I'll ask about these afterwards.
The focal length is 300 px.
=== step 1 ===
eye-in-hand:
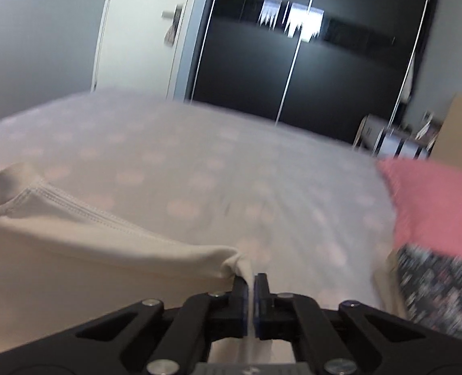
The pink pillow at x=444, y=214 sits 74.7 centimetres from the camera.
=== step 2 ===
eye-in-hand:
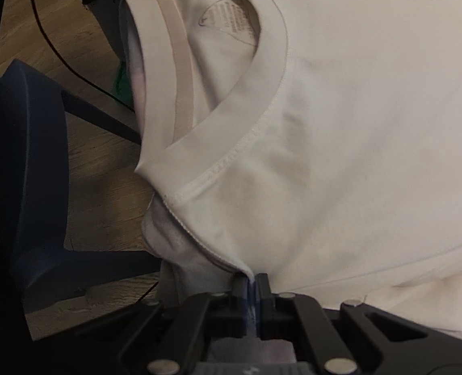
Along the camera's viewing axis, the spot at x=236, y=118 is 14.3 centimetres out.
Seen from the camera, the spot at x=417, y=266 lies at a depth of 13.6 centimetres.
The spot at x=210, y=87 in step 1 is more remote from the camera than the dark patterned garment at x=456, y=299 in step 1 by 213.1 centimetres.
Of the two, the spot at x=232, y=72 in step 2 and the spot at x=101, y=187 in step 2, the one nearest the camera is the spot at x=232, y=72 in step 2.
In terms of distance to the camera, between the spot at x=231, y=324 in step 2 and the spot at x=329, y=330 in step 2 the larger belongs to the spot at x=231, y=324 in step 2.
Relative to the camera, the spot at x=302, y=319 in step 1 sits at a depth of 7.6 centimetres.
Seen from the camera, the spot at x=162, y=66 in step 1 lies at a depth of 250.9 centimetres.
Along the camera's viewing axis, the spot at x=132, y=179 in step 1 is 74.6 centimetres out.
